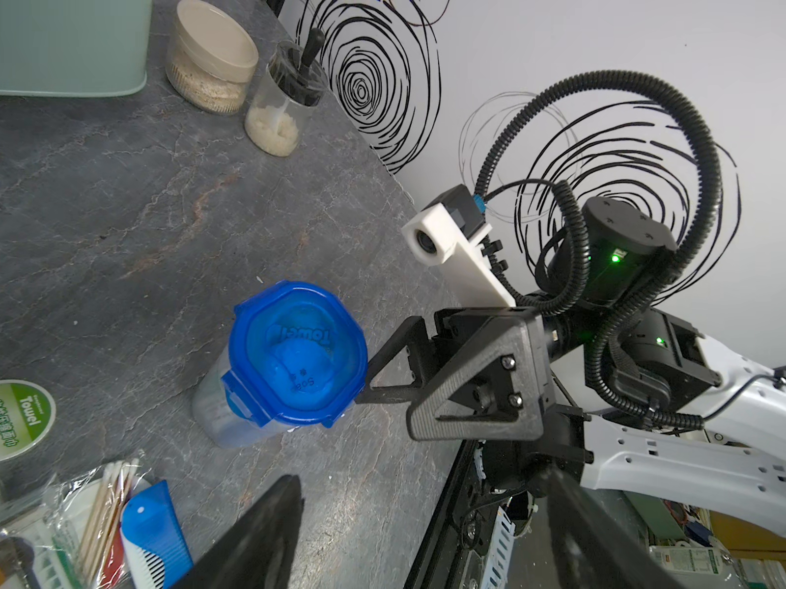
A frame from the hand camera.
Along the approach direction, how far must the gripper still advance to reach the blue lid @ (295,377) (centimetres)? Format: JSON
Answer: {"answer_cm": 9.0}
Looking at the gripper, is the blue lid @ (295,377) off to its left or its right? Format: JSON
Answer: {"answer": "left"}
